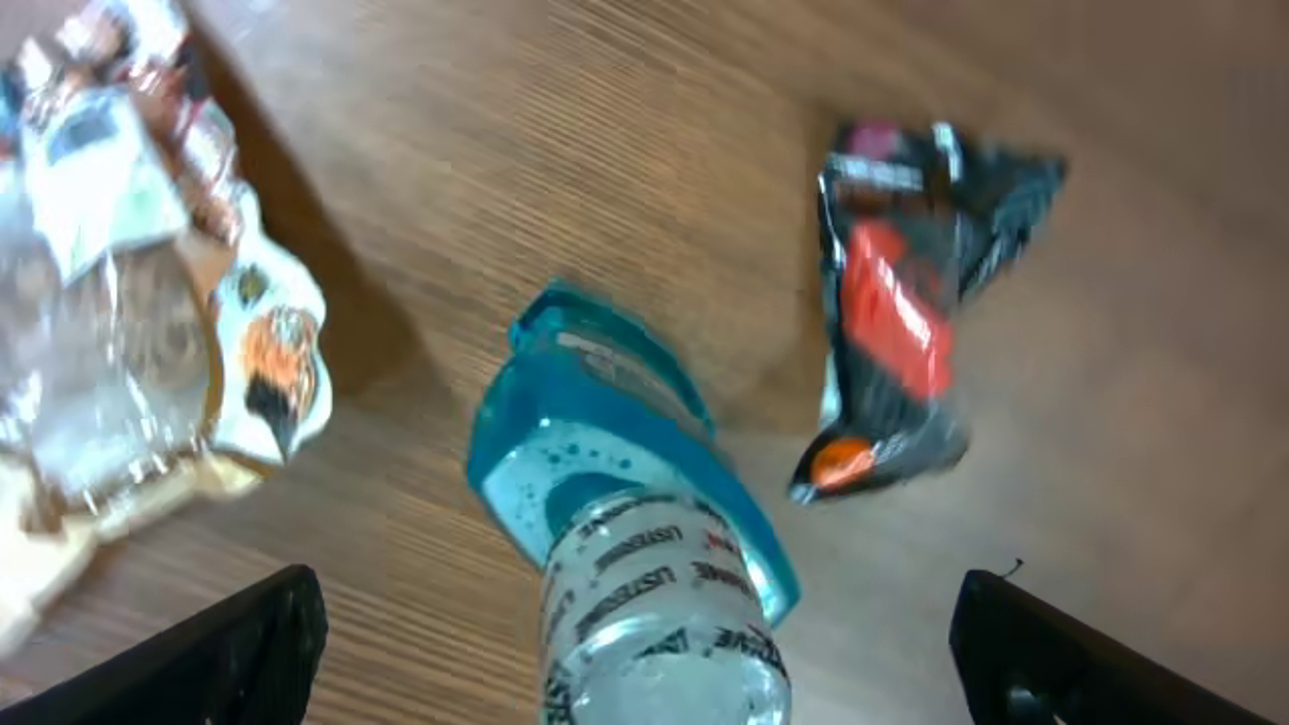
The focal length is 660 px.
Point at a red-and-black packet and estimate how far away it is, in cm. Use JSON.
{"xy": [917, 303], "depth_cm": 21.8}
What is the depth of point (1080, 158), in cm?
24.2
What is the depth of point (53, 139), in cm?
19.3
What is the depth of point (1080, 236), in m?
0.250
